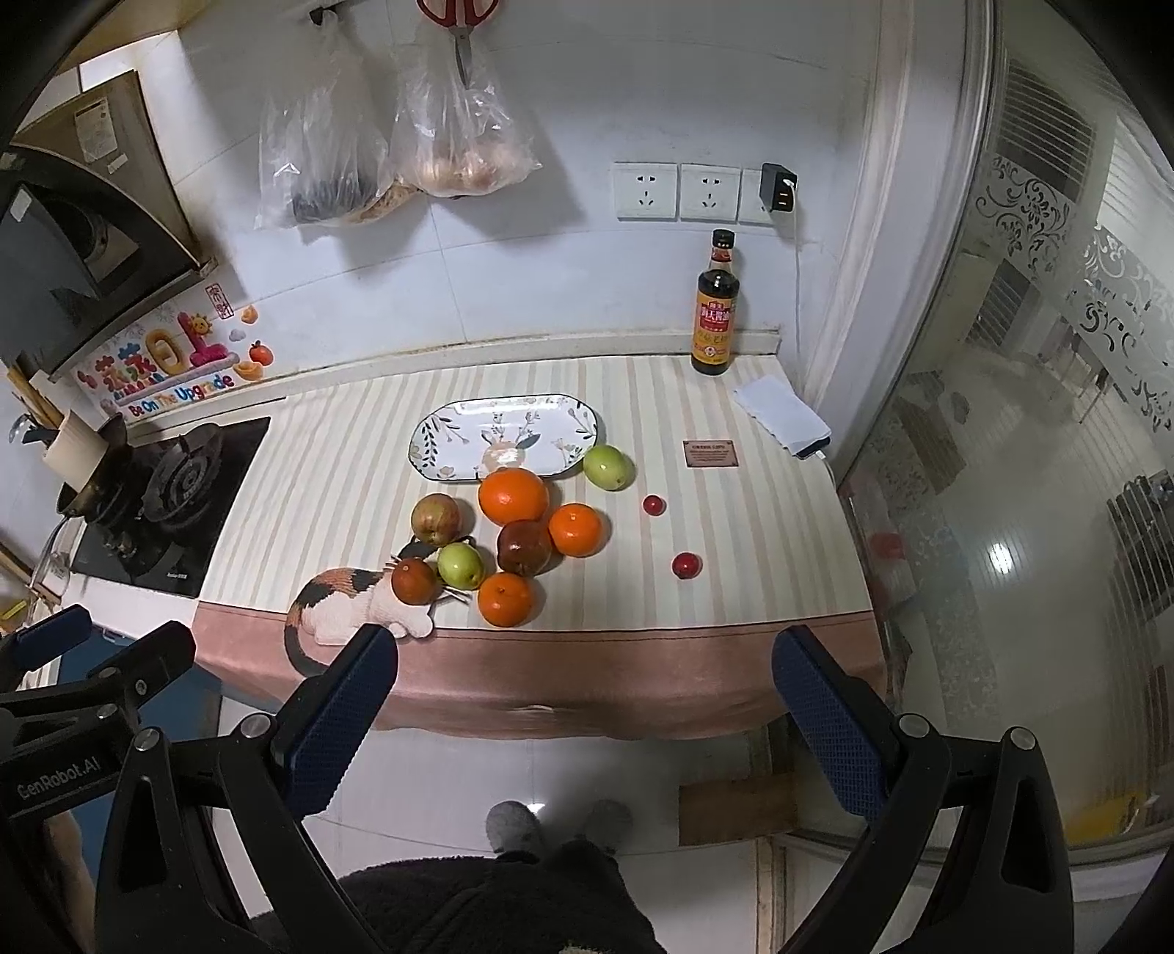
If you extend the line from the large orange @ (511, 494) through the soy sauce bottle @ (719, 286) beyond the soy sauce bottle @ (719, 286), does it keep heading left or right horizontally?
Options: right | left

right

In a horizontally flipped copy of this photo, which side would the large orange @ (511, 494) be on compared with the soy sauce bottle @ (719, 286), right or left?
Options: right | left

right

